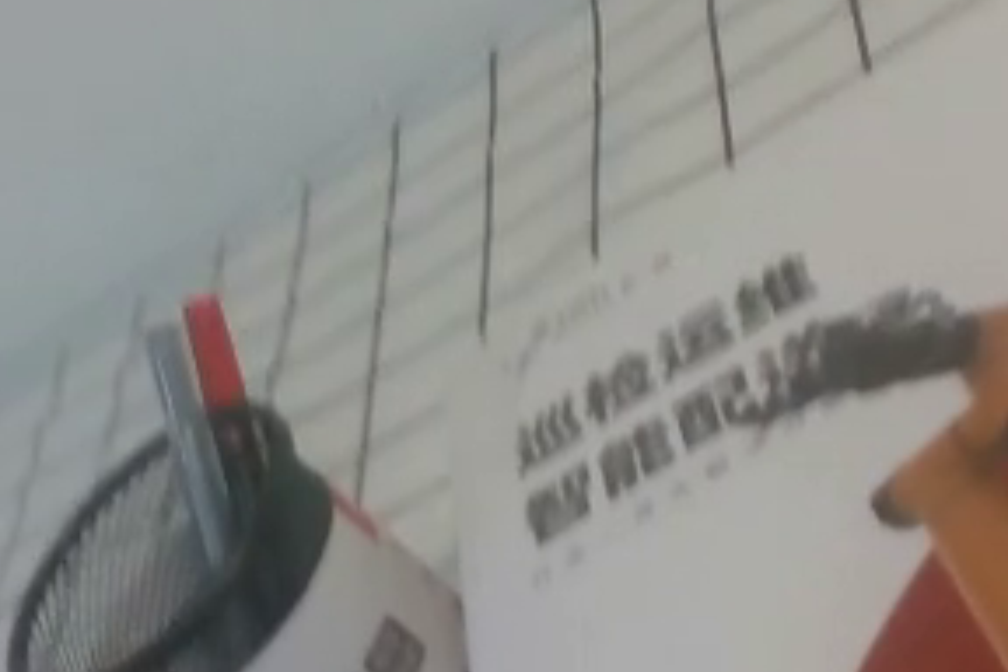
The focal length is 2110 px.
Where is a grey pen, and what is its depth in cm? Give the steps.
Position in the image: (194, 446)
Edges: (158, 324), (227, 562)
Apparent size = √((227 − 158)² + (562 − 324)²) = 248 px
Real size ≈ 6.0 cm
Distance = focal length × real size / apparent size = 2110 × 6.0 / 248 = 51.0 cm
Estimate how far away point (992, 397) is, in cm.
37.8
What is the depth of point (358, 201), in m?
0.799
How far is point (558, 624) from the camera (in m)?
0.423
